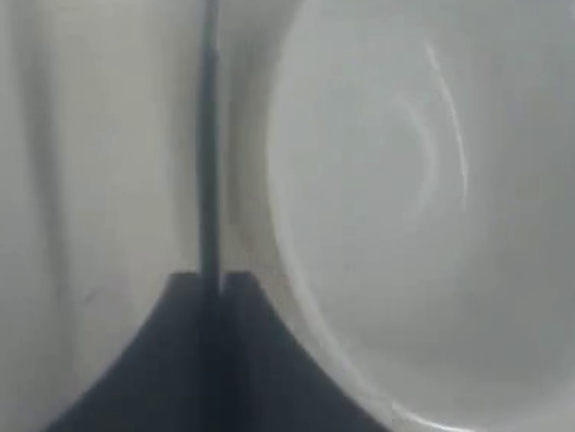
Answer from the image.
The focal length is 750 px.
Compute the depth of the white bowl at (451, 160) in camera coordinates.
24.1 centimeters
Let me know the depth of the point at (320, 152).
22.2 centimeters
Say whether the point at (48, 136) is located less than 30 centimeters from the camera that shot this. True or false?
True
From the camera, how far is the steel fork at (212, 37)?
21.0 centimeters
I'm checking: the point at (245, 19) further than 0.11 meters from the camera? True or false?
True
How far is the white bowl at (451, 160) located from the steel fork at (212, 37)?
8.5 centimeters
